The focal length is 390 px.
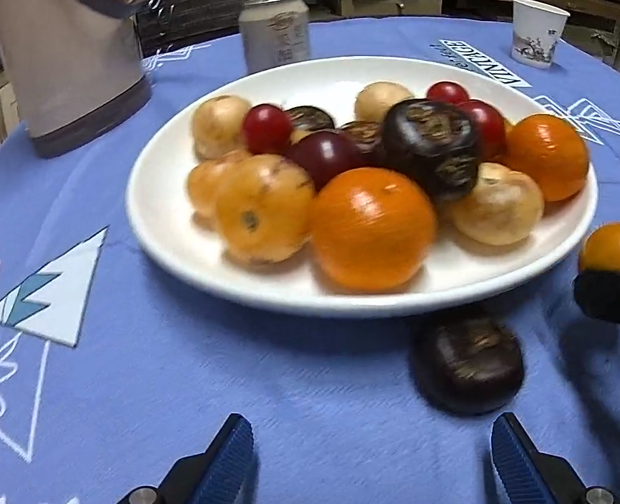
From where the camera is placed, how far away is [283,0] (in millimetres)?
305

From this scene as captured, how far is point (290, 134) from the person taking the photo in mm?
192

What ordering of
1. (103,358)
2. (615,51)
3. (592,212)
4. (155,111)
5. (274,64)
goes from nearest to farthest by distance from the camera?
1. (592,212)
2. (103,358)
3. (274,64)
4. (155,111)
5. (615,51)

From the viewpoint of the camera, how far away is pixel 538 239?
15.8cm

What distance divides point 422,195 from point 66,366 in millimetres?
181

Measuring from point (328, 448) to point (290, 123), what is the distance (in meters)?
0.15

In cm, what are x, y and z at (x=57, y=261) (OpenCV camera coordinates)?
(-16.7, -0.1, 22.0)

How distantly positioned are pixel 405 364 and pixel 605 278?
81mm

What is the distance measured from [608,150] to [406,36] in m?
0.33

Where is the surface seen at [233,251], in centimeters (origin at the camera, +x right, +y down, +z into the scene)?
(-3.2, -0.1, 16.2)

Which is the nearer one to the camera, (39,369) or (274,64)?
(39,369)

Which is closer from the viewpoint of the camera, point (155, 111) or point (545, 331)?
point (545, 331)

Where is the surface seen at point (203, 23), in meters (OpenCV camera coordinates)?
(-0.389, -0.789, 1.152)

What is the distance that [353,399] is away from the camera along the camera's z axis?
0.13 meters

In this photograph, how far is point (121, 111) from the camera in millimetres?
372

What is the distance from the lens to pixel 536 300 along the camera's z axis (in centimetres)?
15.4

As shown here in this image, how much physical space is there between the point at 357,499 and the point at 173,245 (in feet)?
0.42

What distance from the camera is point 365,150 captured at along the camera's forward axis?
0.20 metres

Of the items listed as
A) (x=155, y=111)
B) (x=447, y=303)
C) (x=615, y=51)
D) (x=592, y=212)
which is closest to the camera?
(x=447, y=303)

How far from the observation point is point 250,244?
0.16m

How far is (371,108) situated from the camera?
23.3 cm

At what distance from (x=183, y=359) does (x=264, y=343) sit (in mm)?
36

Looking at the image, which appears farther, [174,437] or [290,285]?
[290,285]
